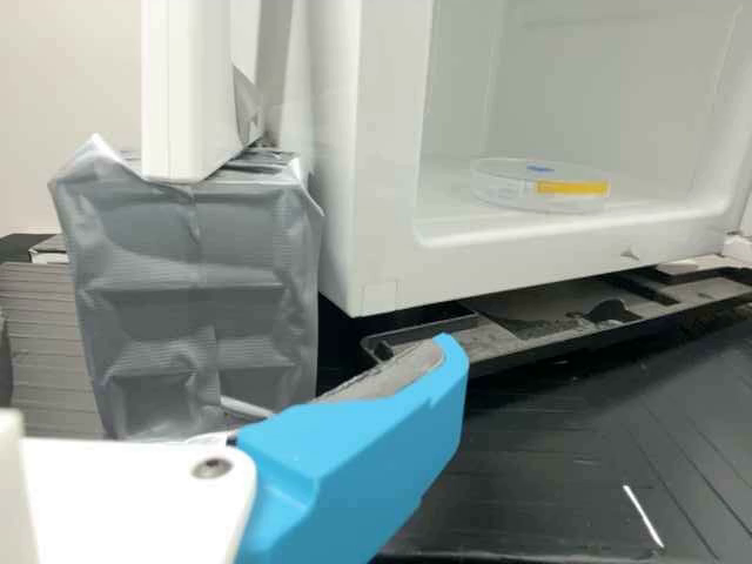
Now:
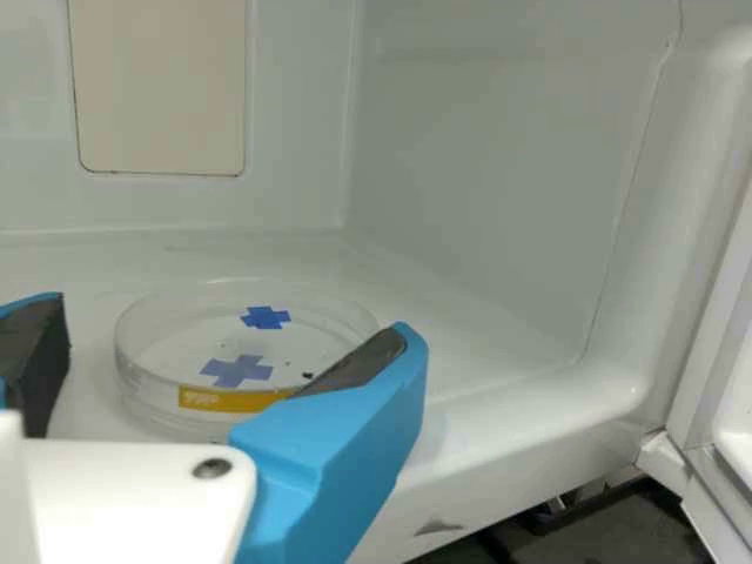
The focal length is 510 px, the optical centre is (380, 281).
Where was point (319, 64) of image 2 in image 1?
[483, 55]
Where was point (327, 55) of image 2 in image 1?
[488, 50]
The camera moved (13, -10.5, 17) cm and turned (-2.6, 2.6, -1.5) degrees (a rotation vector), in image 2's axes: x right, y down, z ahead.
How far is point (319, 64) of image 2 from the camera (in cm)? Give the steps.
Match in image 1: (483, 55)
Lens distortion: small
Corrected for the turn = (483, 55) rotated by (2.6, -2.6, 1.5) degrees = (467, 31)
Shift in x = 467 - 319 = 148 px
Pixels from centre = 467 - 380 = 87 px
Depth = (focal length * move right - pixels from centre * move ahead) / shift = (510 * 13 - 87 * 17) / 148 = (6630 - 1479) / 148 = 5151 / 148 = 34.8 cm
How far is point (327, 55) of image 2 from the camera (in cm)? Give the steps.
Match in image 1: (488, 50)
Lens distortion: small
Corrected for the turn = (488, 50) rotated by (2.6, -2.6, 1.5) degrees = (472, 26)
Shift in x = 472 - 327 = 145 px
Pixels from centre = 472 - 380 = 92 px
Depth = (focal length * move right - pixels from centre * move ahead) / shift = (510 * 13 - 92 * 17) / 145 = (6630 - 1564) / 145 = 5066 / 145 = 34.9 cm
